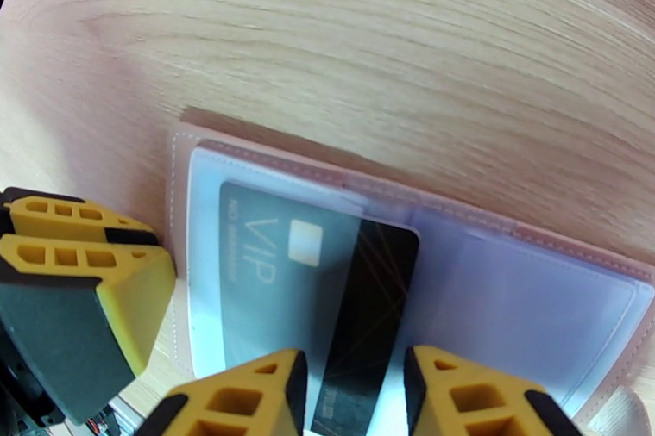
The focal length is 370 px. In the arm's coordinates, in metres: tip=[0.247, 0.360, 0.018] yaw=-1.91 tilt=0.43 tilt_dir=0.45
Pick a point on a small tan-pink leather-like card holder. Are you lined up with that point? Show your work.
Small tan-pink leather-like card holder: at (528, 300)
Going straight down, the gripper lands at: (366, 346)
Gap right in the picture ≈ 0.043 m
Gap up in the picture ≈ 0.018 m
Picture right, in the arm's axes = (cos(yaw), sin(yaw)) = (cos(-1.91), sin(-1.91)) = (-0.333, -0.943)
Picture up, in the arm's axes = (-sin(yaw), cos(yaw)) = (0.943, -0.333)
Move = gap right * picture right + gap up * picture up = 0.043 * (-0.333, -0.943) + 0.018 * (0.943, -0.333) = (0.003, -0.047) m
New position = tip + move = (0.247, 0.360) + (0.003, -0.047) = (0.250, 0.313) m
Distance to move = sqrt(0.003^2 + (-0.047)^2) = 0.047 m
Lined up (within 0.02 m)? 0.047 >= 0.02, so no
